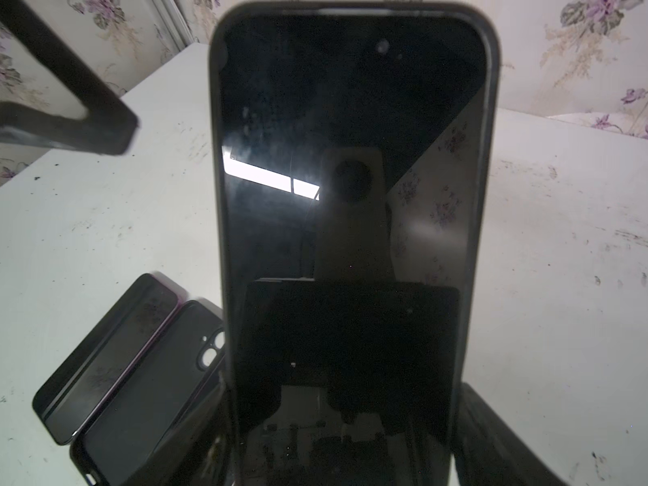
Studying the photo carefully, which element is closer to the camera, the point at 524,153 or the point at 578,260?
the point at 578,260

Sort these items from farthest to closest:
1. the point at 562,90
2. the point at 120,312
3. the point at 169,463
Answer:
the point at 562,90, the point at 120,312, the point at 169,463

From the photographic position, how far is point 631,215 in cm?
26.9

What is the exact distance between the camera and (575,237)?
0.269 m

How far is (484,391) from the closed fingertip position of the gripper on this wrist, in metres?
0.192

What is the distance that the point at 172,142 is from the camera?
46.8 cm

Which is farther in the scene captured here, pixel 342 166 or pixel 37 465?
pixel 37 465

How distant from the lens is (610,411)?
0.650ft

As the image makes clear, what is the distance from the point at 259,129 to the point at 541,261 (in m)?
0.308

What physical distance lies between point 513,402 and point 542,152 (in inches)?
11.20

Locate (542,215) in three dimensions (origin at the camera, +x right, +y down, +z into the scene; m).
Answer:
(0.243, -0.028, 0.287)

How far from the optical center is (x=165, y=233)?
371 mm

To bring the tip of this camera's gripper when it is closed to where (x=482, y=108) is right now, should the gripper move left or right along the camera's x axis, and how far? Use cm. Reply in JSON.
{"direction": "right", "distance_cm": 3.5}

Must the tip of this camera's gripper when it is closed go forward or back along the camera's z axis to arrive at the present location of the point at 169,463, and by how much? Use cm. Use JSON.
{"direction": "back", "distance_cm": 2.6}

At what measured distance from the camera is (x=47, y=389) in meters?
0.286

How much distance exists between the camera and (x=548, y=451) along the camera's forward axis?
0.195m

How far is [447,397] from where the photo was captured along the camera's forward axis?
0.080 m

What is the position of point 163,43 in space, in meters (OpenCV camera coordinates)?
(-0.371, -0.435, 0.657)

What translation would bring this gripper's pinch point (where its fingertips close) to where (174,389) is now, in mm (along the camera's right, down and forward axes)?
(-143, 78, 169)

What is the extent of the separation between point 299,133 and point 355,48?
23mm

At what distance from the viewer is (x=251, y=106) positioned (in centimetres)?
7.1

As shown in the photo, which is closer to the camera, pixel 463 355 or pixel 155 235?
pixel 463 355

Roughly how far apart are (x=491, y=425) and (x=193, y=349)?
10.91 inches

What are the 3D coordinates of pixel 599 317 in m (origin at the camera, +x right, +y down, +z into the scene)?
(0.247, 0.062, 0.230)

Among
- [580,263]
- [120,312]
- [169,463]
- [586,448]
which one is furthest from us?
[120,312]

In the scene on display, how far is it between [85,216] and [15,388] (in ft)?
0.683

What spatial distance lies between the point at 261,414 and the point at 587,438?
0.258m
